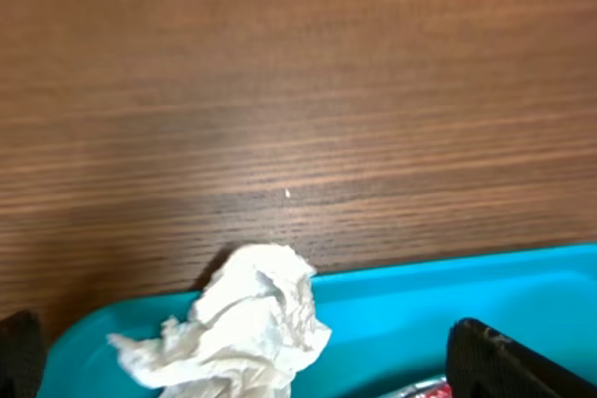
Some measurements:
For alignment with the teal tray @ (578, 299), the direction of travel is right.
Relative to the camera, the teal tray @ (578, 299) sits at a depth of 22 centimetres.
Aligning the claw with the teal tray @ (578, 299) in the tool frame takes 17 centimetres to the right and 8 centimetres down.
